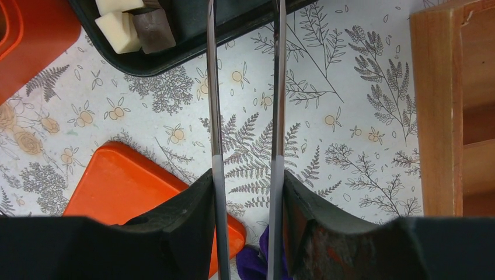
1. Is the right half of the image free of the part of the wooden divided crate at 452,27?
No.
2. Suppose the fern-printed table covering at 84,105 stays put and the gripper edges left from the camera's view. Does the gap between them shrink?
Yes.
